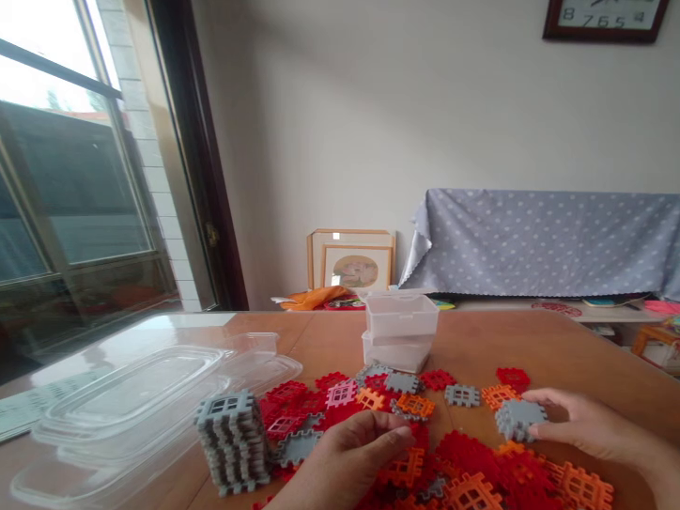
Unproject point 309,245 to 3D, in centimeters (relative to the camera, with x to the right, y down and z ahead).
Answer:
(-15.7, -6.8, 182.1)

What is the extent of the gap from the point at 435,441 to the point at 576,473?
16.9 cm

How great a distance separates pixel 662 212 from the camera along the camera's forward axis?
48.87 inches

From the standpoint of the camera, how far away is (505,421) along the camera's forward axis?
0.34 meters

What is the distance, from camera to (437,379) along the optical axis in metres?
0.49

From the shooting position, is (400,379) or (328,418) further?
(400,379)

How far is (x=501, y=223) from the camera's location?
4.446 ft

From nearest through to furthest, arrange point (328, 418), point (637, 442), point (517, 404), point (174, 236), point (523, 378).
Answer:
1. point (637, 442)
2. point (517, 404)
3. point (328, 418)
4. point (523, 378)
5. point (174, 236)

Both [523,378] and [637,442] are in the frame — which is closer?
[637,442]

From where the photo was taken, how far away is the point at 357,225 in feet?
5.71

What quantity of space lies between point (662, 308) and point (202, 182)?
98.55 inches

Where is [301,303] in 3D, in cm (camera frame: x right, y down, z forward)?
(-18.2, 32.8, 155.0)

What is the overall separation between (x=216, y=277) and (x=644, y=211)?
7.200 ft

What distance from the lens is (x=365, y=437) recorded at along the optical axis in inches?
11.20

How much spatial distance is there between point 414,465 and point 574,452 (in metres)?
0.21

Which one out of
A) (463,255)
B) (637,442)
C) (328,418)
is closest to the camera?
(637,442)

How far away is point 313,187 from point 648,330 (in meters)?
1.94

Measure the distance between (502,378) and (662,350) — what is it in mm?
1794

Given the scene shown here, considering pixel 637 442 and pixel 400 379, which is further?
pixel 400 379

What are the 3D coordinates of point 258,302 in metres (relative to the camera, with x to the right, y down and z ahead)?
(-0.483, 0.404, 1.984)

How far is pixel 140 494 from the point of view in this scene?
356 millimetres

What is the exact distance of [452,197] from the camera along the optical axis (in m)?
1.32

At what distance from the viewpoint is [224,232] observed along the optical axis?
1.62 m
